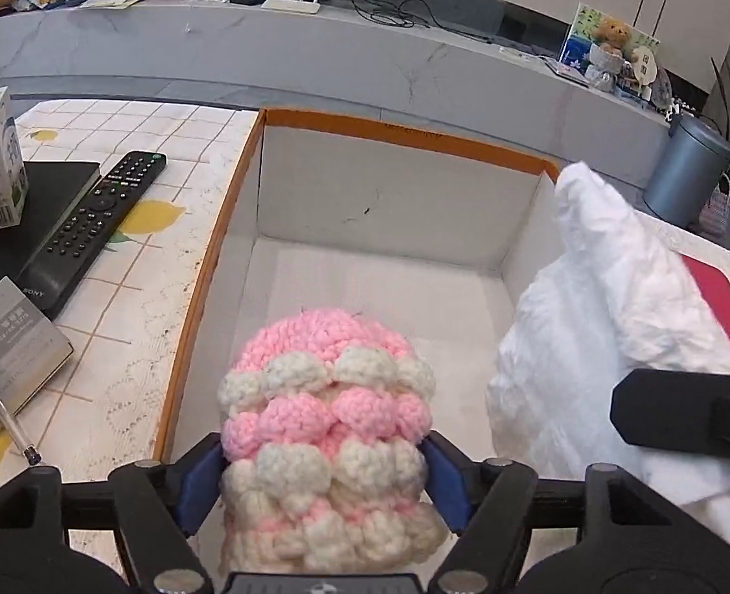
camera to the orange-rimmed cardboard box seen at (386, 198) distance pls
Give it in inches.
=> 14.2 inches
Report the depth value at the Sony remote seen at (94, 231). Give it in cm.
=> 34.6 centimeters
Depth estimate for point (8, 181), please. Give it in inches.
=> 12.3 inches
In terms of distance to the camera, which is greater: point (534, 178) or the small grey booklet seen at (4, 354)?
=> point (534, 178)
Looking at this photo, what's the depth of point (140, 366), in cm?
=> 28.2 centimeters
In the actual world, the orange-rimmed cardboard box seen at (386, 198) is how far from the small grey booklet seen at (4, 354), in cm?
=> 28.8 centimeters
